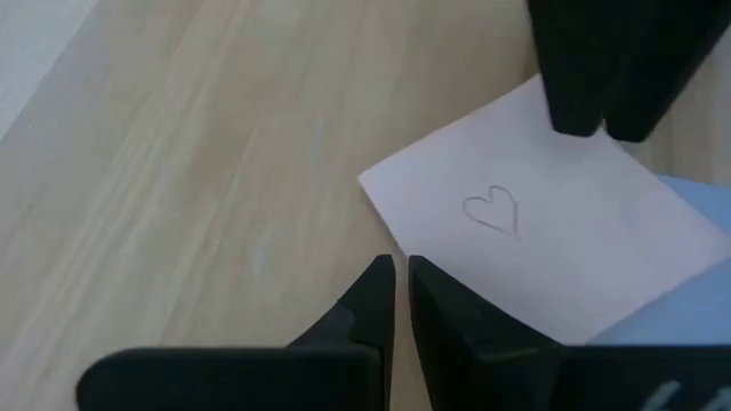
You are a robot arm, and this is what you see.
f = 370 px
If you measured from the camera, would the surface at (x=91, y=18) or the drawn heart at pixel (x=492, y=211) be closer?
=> The drawn heart at pixel (x=492, y=211), by the look of it.
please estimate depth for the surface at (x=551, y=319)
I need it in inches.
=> It's about 4.2 in away.
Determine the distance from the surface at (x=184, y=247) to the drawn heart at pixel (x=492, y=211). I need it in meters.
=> Roughly 0.103 m in a straight line.
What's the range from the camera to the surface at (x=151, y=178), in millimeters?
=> 135 mm, roughly.
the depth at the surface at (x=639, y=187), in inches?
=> It's 4.7 in away.
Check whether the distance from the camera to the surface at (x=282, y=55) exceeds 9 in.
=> no
